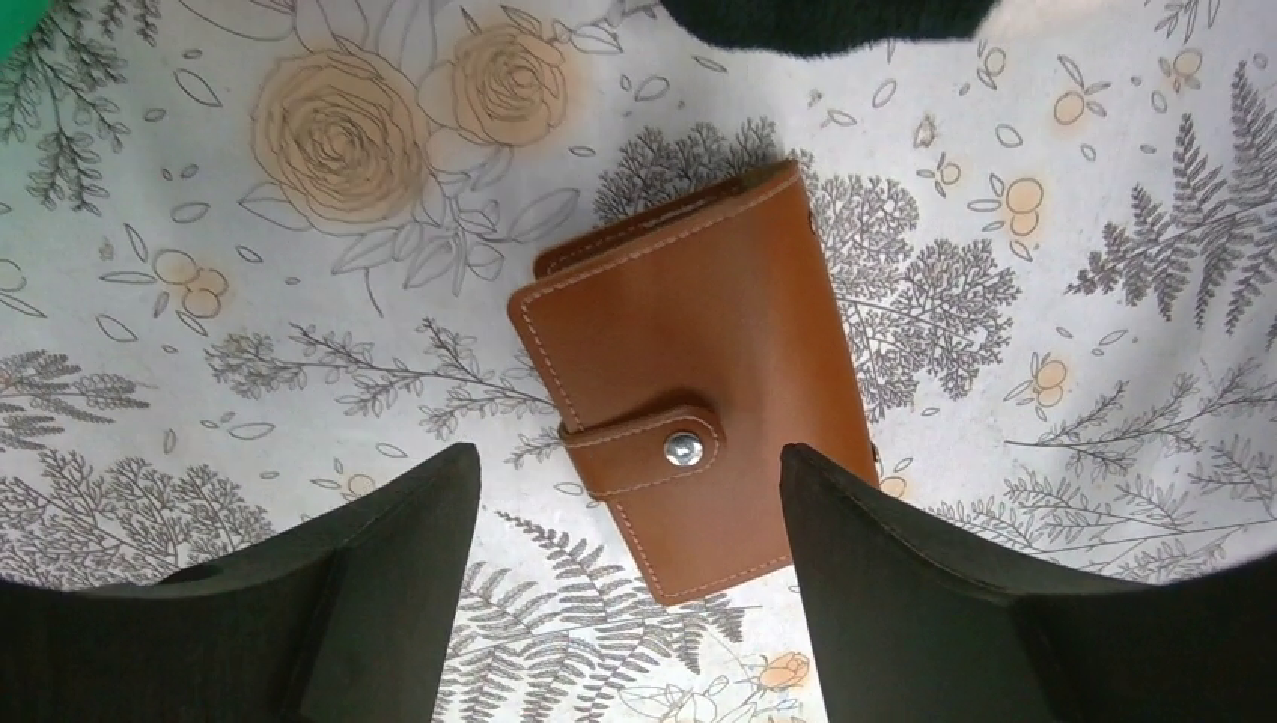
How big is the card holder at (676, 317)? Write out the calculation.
Physical size: about 10.6 cm
Opposite edges: (643, 213), (778, 567)
Size in pixels = sqrt((778 - 643)^2 + (567 - 213)^2) = 379 px
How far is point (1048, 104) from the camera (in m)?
0.17
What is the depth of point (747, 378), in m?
0.16
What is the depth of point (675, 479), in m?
0.17
